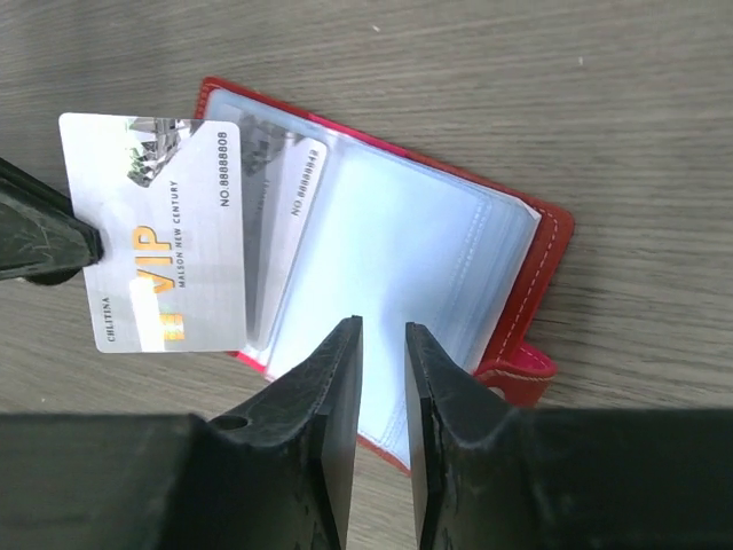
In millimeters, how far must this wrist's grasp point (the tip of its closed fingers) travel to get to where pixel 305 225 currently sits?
55

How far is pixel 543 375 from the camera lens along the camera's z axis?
145 millimetres

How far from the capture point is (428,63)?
162 millimetres

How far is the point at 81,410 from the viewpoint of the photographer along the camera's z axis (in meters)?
0.282

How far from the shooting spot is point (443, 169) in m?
0.161

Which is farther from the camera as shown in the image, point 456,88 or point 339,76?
point 339,76

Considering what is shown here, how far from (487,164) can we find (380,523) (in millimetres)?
137

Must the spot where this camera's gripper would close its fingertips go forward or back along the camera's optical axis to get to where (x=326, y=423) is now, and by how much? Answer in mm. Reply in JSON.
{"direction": "back", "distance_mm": 61}

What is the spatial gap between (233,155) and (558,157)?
105 mm

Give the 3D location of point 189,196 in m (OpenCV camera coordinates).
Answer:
(-0.060, -0.027, 0.172)

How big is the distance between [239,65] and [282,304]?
0.099 metres

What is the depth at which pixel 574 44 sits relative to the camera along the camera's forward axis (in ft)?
0.457

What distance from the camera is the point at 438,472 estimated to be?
73 millimetres

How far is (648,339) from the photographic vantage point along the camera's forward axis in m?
0.136

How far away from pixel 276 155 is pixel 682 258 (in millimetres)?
138

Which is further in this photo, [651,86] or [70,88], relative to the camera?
[70,88]

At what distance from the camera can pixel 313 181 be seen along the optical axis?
18.0 centimetres

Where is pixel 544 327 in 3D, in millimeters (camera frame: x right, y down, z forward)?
(55, 16, 150)

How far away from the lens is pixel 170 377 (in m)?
0.240

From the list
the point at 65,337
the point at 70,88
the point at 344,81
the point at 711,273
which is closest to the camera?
the point at 711,273

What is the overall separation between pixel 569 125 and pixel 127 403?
0.243 m

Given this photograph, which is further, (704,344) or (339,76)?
(339,76)

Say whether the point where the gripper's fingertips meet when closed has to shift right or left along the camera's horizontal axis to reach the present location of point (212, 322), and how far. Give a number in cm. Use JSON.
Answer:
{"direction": "left", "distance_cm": 6.2}

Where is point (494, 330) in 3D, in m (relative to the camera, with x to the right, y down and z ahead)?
(0.039, 0.017, 0.151)

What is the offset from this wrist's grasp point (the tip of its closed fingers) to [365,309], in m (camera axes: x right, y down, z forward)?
(-0.004, -0.005, 0.021)

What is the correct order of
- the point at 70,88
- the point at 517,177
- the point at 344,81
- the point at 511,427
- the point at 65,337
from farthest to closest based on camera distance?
the point at 65,337 > the point at 70,88 > the point at 344,81 > the point at 517,177 > the point at 511,427

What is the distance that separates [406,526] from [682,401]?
0.105 metres
